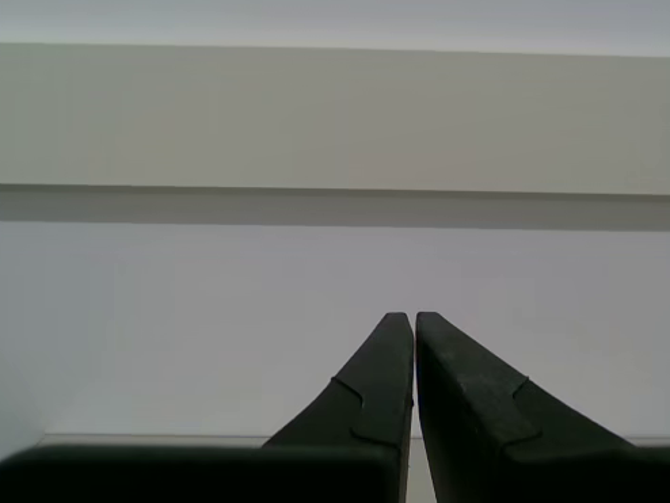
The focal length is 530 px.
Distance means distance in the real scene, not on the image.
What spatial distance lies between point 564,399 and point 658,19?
41.8 centimetres

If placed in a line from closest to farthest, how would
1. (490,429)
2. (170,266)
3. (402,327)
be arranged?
(490,429) < (402,327) < (170,266)

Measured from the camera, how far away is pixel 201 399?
1.994 ft

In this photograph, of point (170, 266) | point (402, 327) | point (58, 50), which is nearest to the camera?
point (402, 327)

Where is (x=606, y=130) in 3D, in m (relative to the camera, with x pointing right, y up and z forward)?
(0.260, 0.116, 0.496)

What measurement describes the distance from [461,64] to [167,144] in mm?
276

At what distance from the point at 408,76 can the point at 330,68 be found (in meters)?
0.071

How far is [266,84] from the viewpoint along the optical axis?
47.5cm

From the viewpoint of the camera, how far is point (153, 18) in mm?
490

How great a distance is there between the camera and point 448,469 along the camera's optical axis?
7.8 cm

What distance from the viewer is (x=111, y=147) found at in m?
0.491

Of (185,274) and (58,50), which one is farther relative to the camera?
(185,274)

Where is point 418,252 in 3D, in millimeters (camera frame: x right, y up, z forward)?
(88, -1, 564)

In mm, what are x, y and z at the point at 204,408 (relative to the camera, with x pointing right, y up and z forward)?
(-148, -178, 611)

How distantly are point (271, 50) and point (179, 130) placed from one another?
0.361ft

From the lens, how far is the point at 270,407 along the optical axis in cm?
61.1

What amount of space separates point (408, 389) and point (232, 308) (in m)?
0.524

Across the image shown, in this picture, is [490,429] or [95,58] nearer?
[490,429]

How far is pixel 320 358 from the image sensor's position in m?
0.596

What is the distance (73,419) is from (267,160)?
0.378 m

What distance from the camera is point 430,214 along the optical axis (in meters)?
0.553

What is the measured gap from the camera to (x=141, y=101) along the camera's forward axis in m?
0.478
